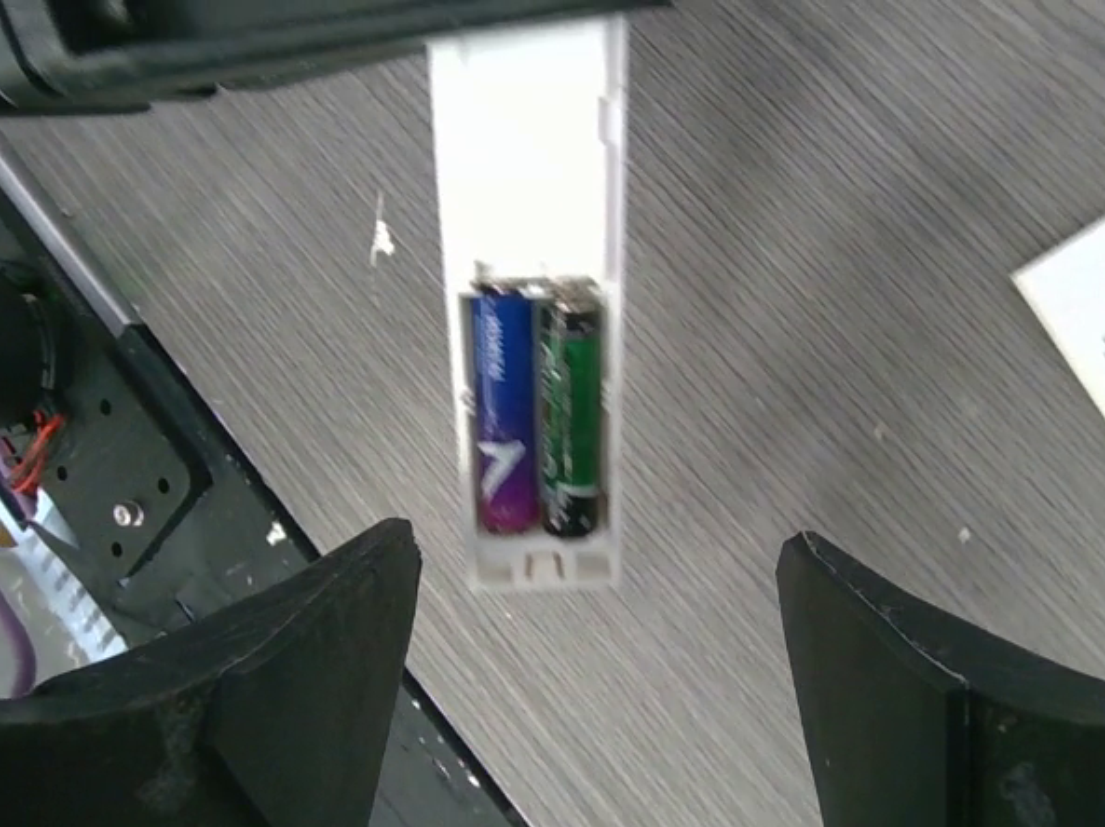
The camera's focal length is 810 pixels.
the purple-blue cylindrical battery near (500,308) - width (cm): 1.0
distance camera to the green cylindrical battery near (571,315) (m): 0.133
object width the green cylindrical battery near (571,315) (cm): 1.0
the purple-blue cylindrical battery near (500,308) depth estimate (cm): 13.1
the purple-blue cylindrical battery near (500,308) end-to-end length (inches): 1.7
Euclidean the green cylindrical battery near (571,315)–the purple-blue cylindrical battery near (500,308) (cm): 1.2
